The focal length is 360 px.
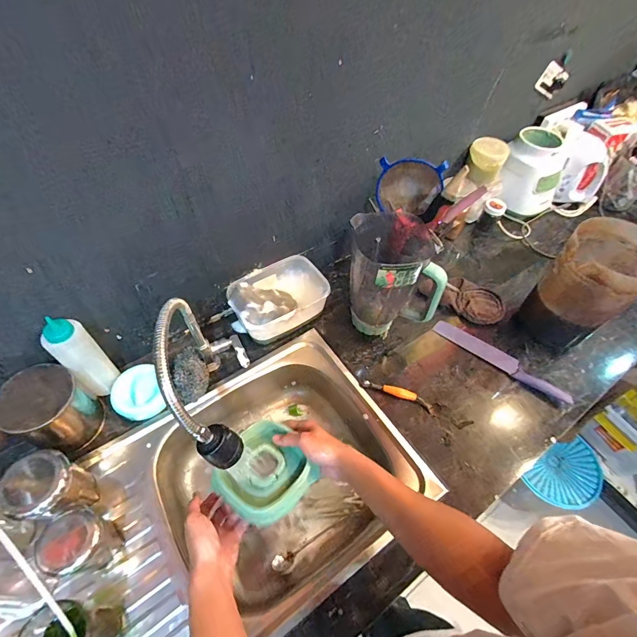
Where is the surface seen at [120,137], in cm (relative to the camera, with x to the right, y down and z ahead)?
(-25.7, -23.4, 46.4)

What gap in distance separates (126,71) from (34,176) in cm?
17.5

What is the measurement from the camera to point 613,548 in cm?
29.9

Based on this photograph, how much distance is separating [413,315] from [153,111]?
54.6cm

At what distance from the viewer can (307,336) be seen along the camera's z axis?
2.554 ft

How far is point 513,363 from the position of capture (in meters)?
0.75

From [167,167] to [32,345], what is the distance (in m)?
0.36

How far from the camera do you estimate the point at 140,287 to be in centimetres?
62.3

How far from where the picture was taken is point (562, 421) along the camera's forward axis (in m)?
0.69

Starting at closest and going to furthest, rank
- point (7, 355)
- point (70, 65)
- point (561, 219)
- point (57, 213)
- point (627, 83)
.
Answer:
point (70, 65) < point (57, 213) < point (7, 355) < point (561, 219) < point (627, 83)

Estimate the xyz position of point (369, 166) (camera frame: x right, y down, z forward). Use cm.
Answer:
(10.8, -32.3, 76.0)

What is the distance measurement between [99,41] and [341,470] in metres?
0.61

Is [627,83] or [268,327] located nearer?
[268,327]

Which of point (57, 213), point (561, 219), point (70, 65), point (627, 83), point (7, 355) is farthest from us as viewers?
point (627, 83)

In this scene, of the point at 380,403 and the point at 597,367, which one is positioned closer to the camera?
the point at 380,403

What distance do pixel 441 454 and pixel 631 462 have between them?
1044 millimetres

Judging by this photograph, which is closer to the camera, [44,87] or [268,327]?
[44,87]

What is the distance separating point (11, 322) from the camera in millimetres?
538

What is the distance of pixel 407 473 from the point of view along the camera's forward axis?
2.095 feet

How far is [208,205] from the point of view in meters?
0.60

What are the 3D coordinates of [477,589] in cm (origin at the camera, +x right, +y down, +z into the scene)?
(18.0, 30.7, 40.5)

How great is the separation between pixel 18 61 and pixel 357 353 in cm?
66.2

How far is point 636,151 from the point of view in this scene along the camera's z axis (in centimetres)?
101.4
